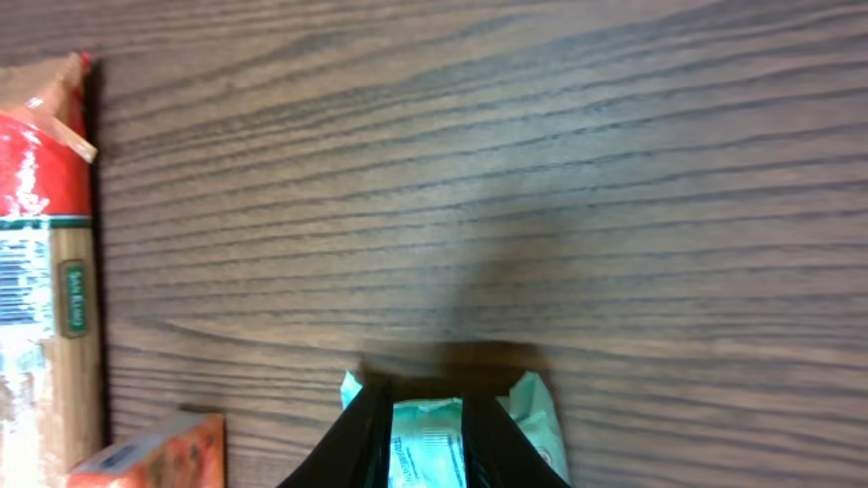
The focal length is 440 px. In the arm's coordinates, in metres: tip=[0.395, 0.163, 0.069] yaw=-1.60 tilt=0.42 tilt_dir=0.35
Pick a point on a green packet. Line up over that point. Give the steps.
Green packet: at (426, 460)
Where the gripper would land: (462, 325)
Offset right in the image ≈ -0.008 m
Offset up in the image ≈ -0.036 m
Image right, in the arm's axes = (cos(yaw), sin(yaw)) = (cos(-1.60), sin(-1.60)) = (-0.029, -1.000)
Image up, in the arm's axes = (-sin(yaw), cos(yaw)) = (1.000, -0.029)
Move = offset right × image right + offset up × image up = -0.008 × (-0.029, -1.000) + (-0.036) × (1.000, -0.029) = (-0.036, 0.009) m
Goal = tip + move = (0.395, 0.163) + (-0.036, 0.009) = (0.359, 0.172) m
Length of the move = √((-0.036)² + 0.009²) = 0.037 m
Lined up already (within 0.02 m)? 0.037 ≥ 0.02, so no
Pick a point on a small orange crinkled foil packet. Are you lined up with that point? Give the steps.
Small orange crinkled foil packet: at (170, 456)
Where the gripper would land: (462, 325)
Offset right in the image ≈ -0.105 m
Offset up in the image ≈ -0.047 m
Image right, in the arm's axes = (cos(yaw), sin(yaw)) = (cos(-1.60), sin(-1.60)) = (-0.029, -1.000)
Image up, in the arm's axes = (-sin(yaw), cos(yaw)) = (1.000, -0.029)
Move = offset right × image right + offset up × image up = -0.105 × (-0.029, -1.000) + (-0.047) × (1.000, -0.029) = (-0.044, 0.106) m
Goal = tip + move = (0.395, 0.163) + (-0.044, 0.106) = (0.351, 0.269) m
Length of the move = √((-0.044)² + 0.106²) = 0.115 m
Lined up (within 0.02 m)? 0.115 ≥ 0.02, so no
